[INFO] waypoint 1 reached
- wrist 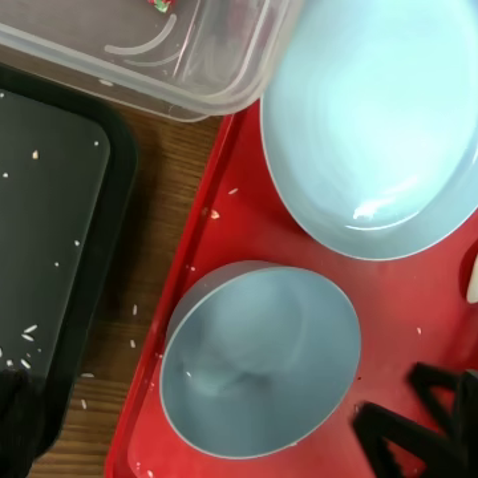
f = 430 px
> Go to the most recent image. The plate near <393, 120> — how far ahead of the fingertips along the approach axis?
Approx. 208mm.
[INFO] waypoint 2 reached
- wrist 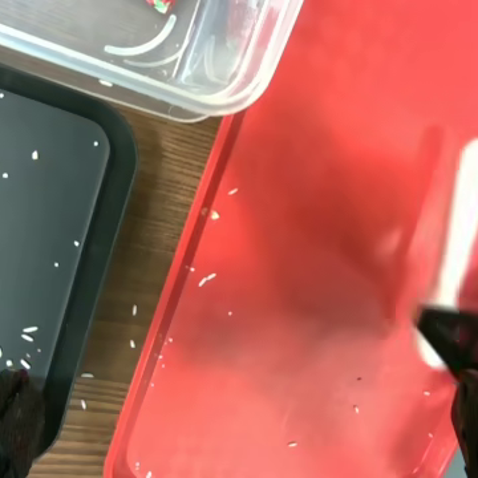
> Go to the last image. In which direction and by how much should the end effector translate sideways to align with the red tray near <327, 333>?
Close to 57mm right.
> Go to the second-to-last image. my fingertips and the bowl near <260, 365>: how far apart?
The bowl near <260, 365> is 204mm away.
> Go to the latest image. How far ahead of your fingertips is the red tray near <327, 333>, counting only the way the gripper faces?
175mm ahead.
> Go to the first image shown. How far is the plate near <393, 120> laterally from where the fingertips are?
Approximately 93mm right.
